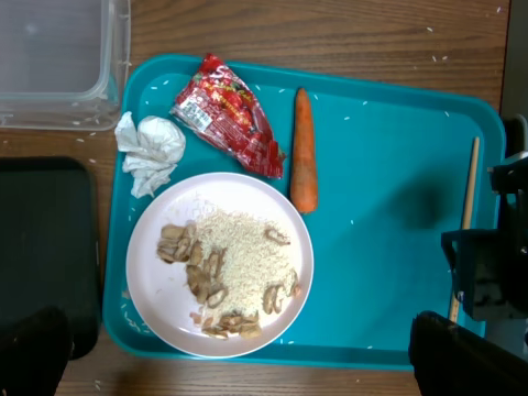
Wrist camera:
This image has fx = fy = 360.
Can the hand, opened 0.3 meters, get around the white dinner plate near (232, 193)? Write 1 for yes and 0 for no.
1
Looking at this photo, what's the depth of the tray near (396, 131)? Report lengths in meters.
Close to 0.392 meters.
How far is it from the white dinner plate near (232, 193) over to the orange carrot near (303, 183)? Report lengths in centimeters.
roughly 7.1 centimeters
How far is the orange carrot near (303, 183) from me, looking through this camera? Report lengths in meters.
0.356 meters or so.
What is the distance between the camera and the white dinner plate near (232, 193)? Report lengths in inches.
About 14.3 inches from the camera.
